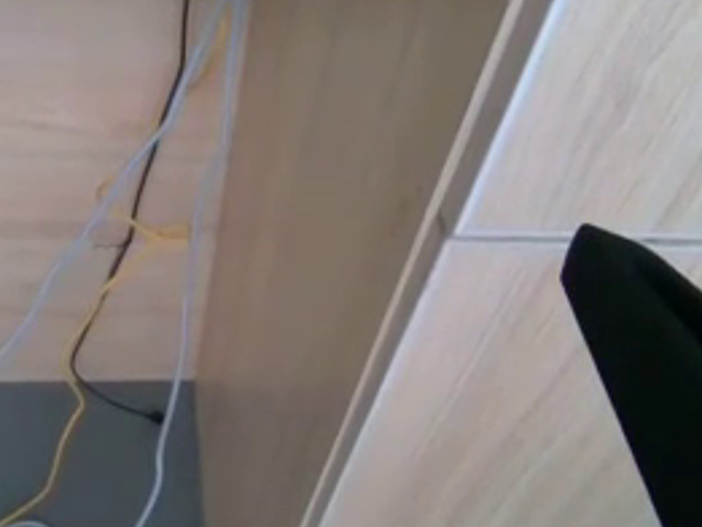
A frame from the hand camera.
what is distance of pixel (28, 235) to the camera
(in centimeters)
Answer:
Around 98 cm.
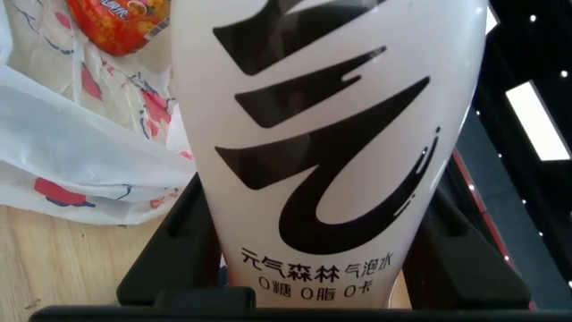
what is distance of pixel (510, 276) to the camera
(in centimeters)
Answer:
Around 7 cm.
